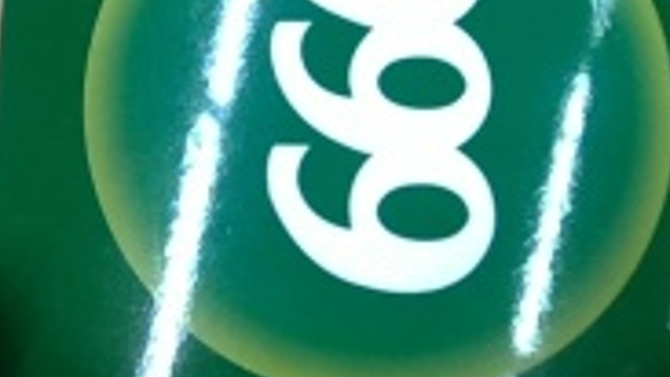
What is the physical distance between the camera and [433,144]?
79 millimetres

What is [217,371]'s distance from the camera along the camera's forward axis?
0.076 metres

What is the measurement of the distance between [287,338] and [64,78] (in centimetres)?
3.4

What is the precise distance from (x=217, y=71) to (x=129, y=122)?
0.033 ft

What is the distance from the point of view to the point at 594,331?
0.079 m

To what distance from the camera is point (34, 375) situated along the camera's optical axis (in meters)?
0.075

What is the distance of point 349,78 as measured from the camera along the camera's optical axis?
0.257 ft

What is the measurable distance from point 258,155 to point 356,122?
0.010 metres

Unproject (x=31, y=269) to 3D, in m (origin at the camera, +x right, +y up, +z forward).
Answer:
(-0.030, -0.008, 0.075)

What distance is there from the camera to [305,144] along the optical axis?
7.8cm

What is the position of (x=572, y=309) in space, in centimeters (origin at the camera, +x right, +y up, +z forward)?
(2.3, -1.1, 7.9)

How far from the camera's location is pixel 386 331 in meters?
0.077

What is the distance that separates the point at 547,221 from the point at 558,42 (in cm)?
1.8

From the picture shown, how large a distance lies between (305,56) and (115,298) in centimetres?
3.0

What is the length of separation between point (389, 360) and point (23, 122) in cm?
4.2

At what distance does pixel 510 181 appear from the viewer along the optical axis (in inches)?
3.11

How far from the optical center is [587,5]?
8.1cm

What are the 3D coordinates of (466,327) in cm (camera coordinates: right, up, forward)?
(1.2, -1.3, 7.8)
